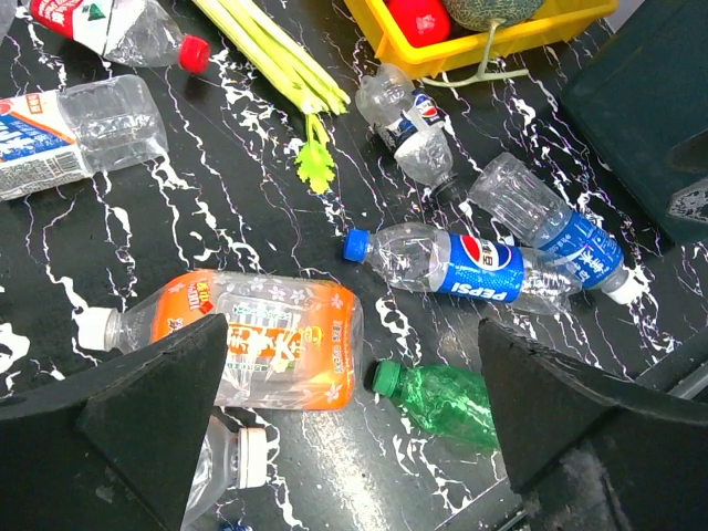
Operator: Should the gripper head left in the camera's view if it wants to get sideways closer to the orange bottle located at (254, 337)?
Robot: yes
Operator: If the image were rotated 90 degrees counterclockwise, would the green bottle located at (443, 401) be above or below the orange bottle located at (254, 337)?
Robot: above
